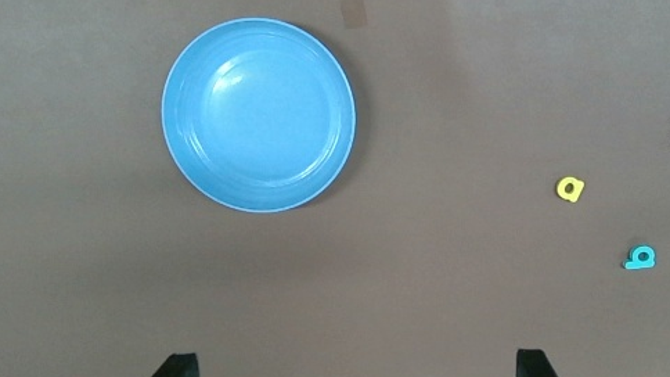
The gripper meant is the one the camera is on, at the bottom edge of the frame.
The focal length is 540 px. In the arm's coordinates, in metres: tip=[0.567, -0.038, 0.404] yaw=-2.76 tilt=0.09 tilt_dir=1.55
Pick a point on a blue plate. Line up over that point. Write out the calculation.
Blue plate: pixel (259, 114)
Spot straight below the gripper: (398, 152)
Offset right in the image ~ -0.144 m
Offset up in the image ~ 0.044 m
Image right, in the arm's axes = (cos(yaw), sin(yaw)) = (cos(-2.76), sin(-2.76)) = (-0.928, -0.372)
Image up, in the arm's axes = (-sin(yaw), cos(yaw)) = (0.372, -0.928)
Move = offset right * image right + offset up * image up = -0.144 * (-0.928, -0.372) + 0.044 * (0.372, -0.928) = (0.150, 0.013) m
Goal = tip + move = (0.567, -0.038) + (0.150, 0.013) = (0.717, -0.025) m
Length of the move = sqrt(0.150**2 + 0.013**2) = 0.151 m
Lined up before the move (within 0.02 m)? 0.151 >= 0.02, so no
